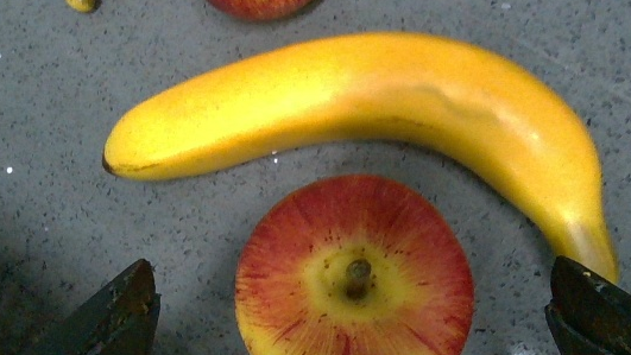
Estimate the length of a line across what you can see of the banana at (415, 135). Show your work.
True size: about 15.2 cm
Opposite edges: (178, 84), (600, 175)
Apparent size = sqrt((600 - 178)^2 + (175 - 84)^2) = 432 px
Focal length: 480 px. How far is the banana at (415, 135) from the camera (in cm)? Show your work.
Depth = focal length * true size / apparent size = 480 * 15.2 / 432 = 16.9 cm
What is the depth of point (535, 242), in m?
0.171
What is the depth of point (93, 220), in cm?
21.1
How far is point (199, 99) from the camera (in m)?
0.181
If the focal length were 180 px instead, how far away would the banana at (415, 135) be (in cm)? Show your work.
Depth = focal length * true size / apparent size = 180 * 15.2 / 432 = 6.3 cm
